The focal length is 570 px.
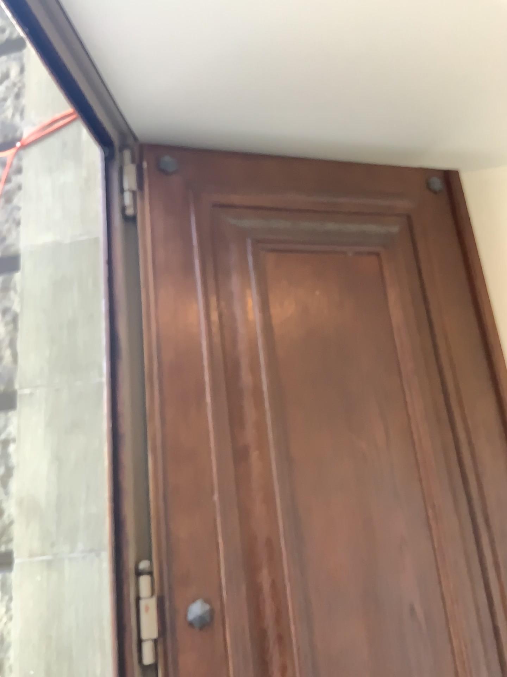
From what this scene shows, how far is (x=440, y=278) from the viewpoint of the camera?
6.35 feet

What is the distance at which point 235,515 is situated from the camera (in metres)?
1.49

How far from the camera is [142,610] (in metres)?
1.37

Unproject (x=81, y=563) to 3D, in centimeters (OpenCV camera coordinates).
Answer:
(-49, 66, 164)

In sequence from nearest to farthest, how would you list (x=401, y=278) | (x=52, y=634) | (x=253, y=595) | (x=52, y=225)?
(x=253, y=595)
(x=52, y=634)
(x=401, y=278)
(x=52, y=225)

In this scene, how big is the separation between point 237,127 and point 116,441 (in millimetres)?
1066

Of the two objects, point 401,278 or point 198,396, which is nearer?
point 198,396

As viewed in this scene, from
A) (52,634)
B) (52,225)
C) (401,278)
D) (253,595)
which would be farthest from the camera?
(52,225)

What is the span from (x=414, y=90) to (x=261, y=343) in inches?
36.7

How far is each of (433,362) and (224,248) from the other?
2.46ft

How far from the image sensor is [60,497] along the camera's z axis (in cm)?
171

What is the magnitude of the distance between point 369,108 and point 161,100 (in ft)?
2.19

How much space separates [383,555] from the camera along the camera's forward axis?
157 centimetres

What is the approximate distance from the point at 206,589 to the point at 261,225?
106cm

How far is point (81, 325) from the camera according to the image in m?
1.86

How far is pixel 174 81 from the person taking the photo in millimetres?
1656

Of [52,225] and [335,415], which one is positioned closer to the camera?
[335,415]

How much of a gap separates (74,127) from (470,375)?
5.33 ft

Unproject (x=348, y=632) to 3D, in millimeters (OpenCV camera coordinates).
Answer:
(248, 774, 1479)

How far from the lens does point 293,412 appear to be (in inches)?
64.1

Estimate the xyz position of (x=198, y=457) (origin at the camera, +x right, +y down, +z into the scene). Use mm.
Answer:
(-143, 332, 1511)

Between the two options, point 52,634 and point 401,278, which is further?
point 401,278

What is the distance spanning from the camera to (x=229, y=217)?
70.7 inches
